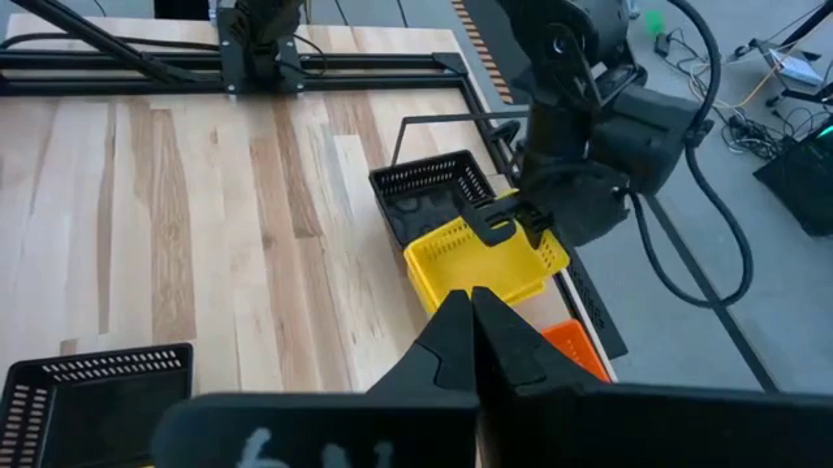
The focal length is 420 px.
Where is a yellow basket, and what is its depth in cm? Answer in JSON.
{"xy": [452, 261], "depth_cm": 54.9}
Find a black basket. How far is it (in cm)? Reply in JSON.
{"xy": [85, 403], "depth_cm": 43.8}
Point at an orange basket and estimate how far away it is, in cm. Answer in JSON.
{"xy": [565, 336], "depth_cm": 51.0}
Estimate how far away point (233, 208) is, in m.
0.59
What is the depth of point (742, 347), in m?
1.79
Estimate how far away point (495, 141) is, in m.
0.77
